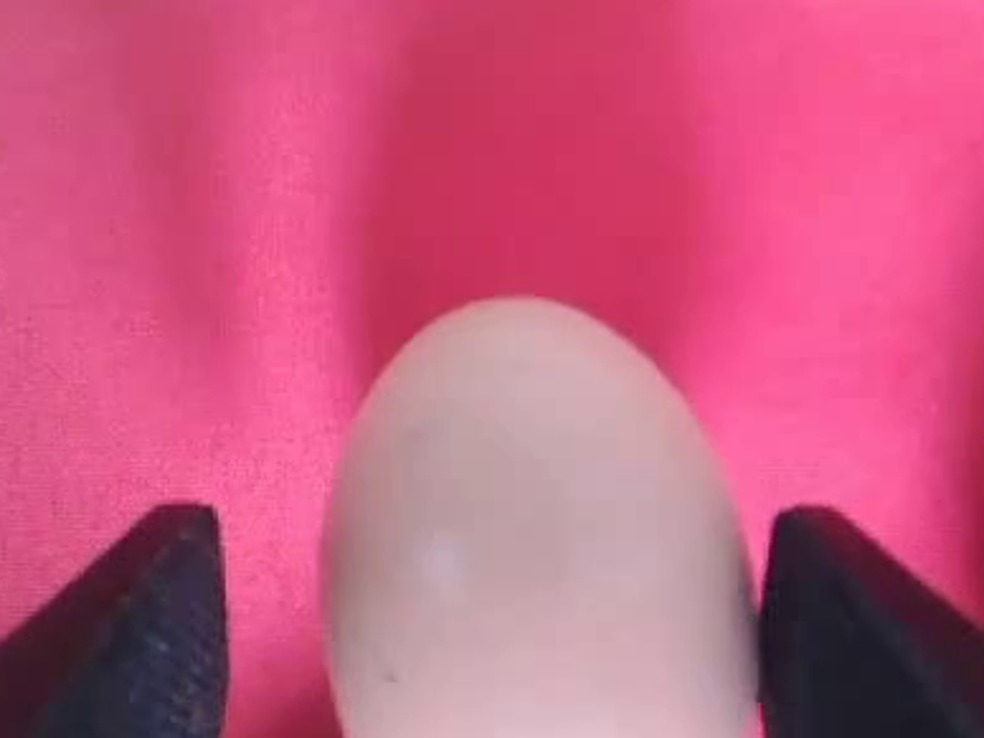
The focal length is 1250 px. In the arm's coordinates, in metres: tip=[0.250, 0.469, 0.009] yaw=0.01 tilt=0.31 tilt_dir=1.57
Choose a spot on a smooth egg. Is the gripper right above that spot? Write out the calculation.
Smooth egg: pixel (536, 599)
Spot straight below the gripper: (506, 598)
Error right in the picture ≈ 0.001 m
Error up in the picture ≈ 0.005 m
Picture right, in the arm's axes = (cos(yaw), sin(yaw)) = (cos(0.01), sin(0.01)) = (1.000, 0.010)
Picture up, in the arm's axes = (-sin(yaw), cos(yaw)) = (-0.010, 1.000)
Move = error right × picture right + error up × picture up = 0.001 × (1.000, 0.010) + 0.005 × (-0.010, 1.000) = (0.001, 0.005) m
Target = tip + move = (0.250, 0.469) + (0.001, 0.005) = (0.251, 0.474) m
Distance to move = √(0.001² + 0.005²) = 0.005 m
Lined up (within 0.02 m)? 0.005 < 0.02, so yes
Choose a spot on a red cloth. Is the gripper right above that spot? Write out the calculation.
Red cloth: pixel (716, 19)
Spot straight below the gripper: (506, 598)
Error right in the picture ≈ 0.023 m
Error up in the picture ≈ 0.060 m
Picture right, in the arm's axes = (cos(yaw), sin(yaw)) = (cos(0.01), sin(0.01)) = (1.000, 0.010)
Picture up, in the arm's axes = (-sin(yaw), cos(yaw)) = (-0.010, 1.000)
Move = error right × picture right + error up × picture up = 0.023 × (1.000, 0.010) + 0.060 × (-0.010, 1.000) = (0.022, 0.060) m
Target = tip + move = (0.250, 0.469) + (0.022, 0.060) = (0.272, 0.529) m
Distance to move = √(0.022² + 0.060²) = 0.064 m
Lined up (within 0.02 m)? 0.064 ≥ 0.02, so no
